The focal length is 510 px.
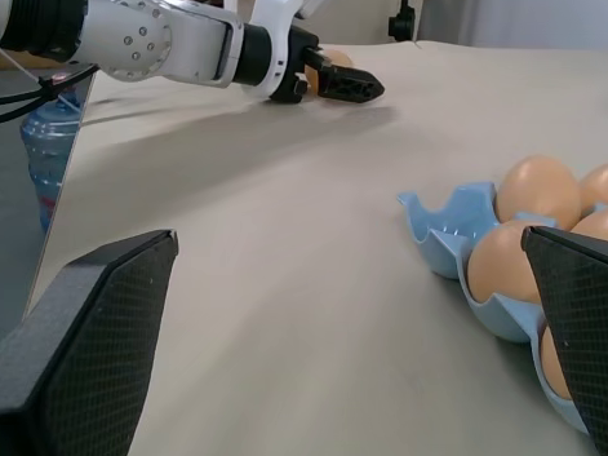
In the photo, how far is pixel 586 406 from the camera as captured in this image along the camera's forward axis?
0.264ft

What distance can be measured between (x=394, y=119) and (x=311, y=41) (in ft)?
0.325

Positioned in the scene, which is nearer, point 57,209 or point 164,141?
point 57,209

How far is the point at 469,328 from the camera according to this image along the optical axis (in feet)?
0.714

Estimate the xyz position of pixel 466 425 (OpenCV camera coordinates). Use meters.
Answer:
(0.056, 0.068, 0.176)

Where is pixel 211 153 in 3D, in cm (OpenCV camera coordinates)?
(-6.5, -5.3, 36.2)

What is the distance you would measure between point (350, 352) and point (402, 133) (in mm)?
262

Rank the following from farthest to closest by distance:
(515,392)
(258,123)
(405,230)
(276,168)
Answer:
(258,123)
(276,168)
(405,230)
(515,392)

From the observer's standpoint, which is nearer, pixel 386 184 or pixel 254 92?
pixel 386 184

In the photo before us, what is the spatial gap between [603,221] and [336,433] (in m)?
0.142

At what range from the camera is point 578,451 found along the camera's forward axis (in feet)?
0.550

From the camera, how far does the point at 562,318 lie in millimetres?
88

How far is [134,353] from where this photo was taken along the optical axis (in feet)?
0.265

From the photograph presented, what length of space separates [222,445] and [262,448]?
1.3 centimetres

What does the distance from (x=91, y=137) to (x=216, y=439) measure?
0.278 meters

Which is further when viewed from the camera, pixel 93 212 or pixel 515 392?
pixel 93 212

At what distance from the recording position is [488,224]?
24.7 cm

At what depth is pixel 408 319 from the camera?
0.222 m

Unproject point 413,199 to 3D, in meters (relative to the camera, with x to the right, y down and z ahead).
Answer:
(0.055, -0.014, 0.254)

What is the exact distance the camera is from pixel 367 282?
242 mm

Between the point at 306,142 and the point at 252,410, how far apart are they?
9.71 inches

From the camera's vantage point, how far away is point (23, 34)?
29.7 cm

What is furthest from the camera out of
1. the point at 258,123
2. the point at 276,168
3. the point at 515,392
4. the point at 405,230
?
the point at 258,123
